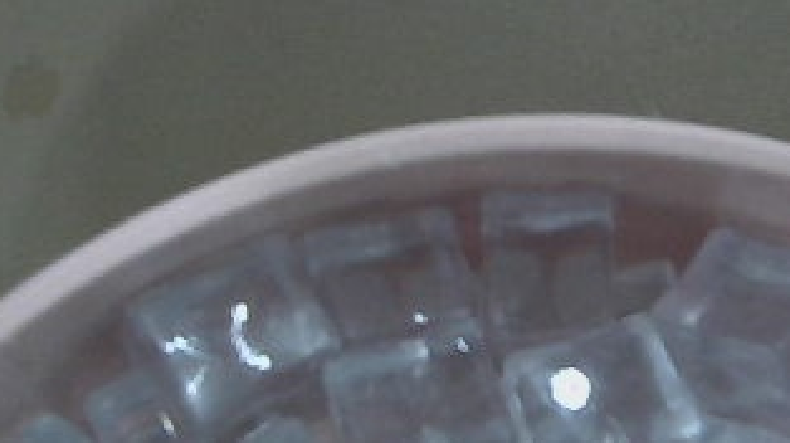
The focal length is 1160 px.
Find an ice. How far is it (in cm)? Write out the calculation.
Location: (597, 396)
Opposite edges: (520, 429), (675, 371)
Size in the image = sqrt((675 - 520)**2 + (429 - 371)**2) = 165 px
True size ~ 2.4 cm
Depth = focal length * true size / size in the image = 1160 * 2.4 / 165 = 16.9 cm
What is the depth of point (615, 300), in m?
0.170
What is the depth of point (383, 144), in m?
0.135
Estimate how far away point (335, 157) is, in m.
0.139
